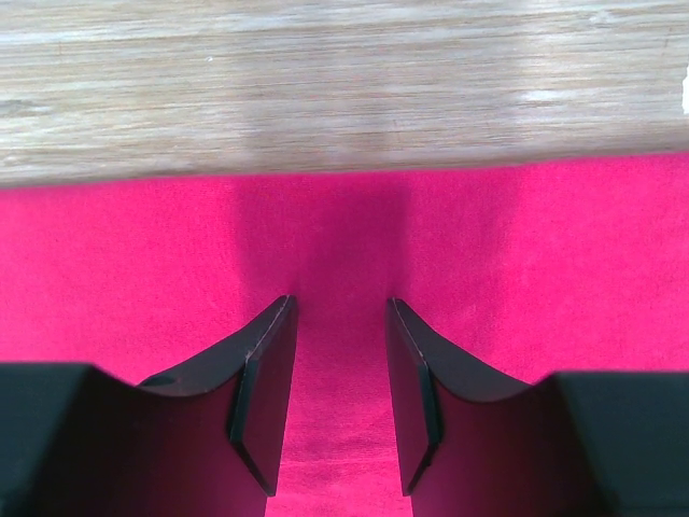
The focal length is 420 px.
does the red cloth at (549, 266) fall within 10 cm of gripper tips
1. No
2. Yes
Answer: 2. Yes
